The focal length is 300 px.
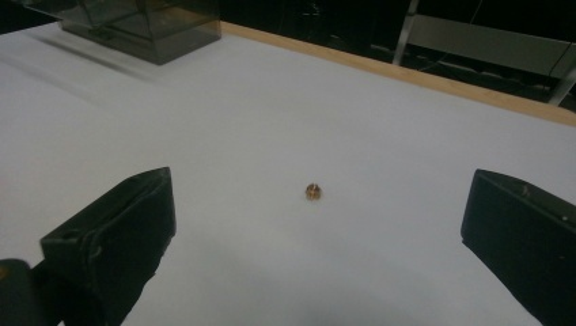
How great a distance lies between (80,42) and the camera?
45.6 cm

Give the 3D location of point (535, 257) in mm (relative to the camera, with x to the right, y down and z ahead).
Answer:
(57, 22, 68)

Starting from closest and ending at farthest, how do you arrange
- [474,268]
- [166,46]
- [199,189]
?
1. [474,268]
2. [199,189]
3. [166,46]

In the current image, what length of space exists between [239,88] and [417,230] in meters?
0.260

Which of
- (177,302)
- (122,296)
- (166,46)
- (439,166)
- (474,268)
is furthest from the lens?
(166,46)

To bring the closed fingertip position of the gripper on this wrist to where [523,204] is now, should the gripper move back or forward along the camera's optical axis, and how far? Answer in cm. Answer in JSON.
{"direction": "back", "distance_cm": 4.3}

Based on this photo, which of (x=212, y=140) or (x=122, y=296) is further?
(x=212, y=140)

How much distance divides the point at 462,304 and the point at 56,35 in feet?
2.069

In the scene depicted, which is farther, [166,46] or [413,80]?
[413,80]

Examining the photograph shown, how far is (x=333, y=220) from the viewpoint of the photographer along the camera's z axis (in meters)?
0.228

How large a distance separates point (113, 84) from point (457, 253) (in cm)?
40.4

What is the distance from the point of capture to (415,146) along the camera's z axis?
30.4 centimetres

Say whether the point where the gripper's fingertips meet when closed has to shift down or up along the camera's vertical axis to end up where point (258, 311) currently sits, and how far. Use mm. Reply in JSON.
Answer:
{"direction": "down", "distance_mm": 83}

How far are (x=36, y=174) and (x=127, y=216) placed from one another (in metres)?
0.255

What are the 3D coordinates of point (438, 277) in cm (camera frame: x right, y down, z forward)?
(10.2, 7.8, 19.8)

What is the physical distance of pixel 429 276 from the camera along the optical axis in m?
0.199

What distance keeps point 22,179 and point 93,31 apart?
305 millimetres

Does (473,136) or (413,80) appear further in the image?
(413,80)

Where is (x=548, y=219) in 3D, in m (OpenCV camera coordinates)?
(0.057, 0.013, 0.065)

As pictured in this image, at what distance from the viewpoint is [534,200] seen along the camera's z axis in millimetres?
69

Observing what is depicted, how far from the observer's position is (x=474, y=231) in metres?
0.084

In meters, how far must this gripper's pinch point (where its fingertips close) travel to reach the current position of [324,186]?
0.144

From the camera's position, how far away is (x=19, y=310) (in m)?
0.046

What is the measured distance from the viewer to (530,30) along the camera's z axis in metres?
1.412

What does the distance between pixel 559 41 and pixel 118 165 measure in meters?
1.818

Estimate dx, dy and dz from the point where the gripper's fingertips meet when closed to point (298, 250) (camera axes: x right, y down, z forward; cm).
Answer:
(-0.1, 5.5, 9.5)

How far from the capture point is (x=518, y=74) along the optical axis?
1.602 m
